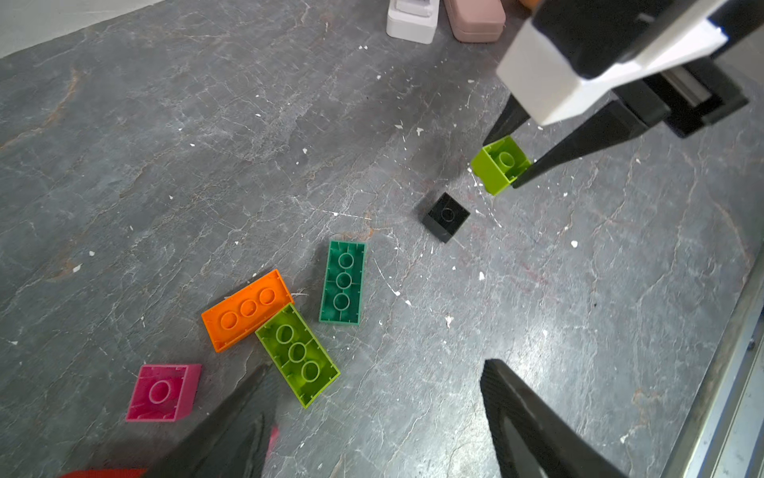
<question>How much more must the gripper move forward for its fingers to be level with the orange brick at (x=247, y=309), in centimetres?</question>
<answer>10.5 cm.</answer>
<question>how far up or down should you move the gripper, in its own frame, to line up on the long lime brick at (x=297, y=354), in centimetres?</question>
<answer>8.4 cm down.</answer>
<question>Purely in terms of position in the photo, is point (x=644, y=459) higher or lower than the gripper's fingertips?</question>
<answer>Lower.</answer>
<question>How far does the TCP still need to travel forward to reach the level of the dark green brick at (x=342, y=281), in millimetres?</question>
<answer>121 mm.</answer>
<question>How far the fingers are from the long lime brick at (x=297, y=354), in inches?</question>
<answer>5.2 in.</answer>
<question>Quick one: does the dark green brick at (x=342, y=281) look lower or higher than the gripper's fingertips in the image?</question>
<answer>Higher.</answer>
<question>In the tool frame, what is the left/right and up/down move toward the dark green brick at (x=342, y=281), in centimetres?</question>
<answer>3.3 cm to the left and 5.1 cm down.</answer>
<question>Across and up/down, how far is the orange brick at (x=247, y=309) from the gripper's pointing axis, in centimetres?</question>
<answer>10.9 cm to the left and 6.5 cm down.</answer>
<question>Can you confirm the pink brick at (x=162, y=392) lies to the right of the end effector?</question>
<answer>No.</answer>
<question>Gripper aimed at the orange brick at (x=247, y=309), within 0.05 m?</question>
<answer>No.</answer>
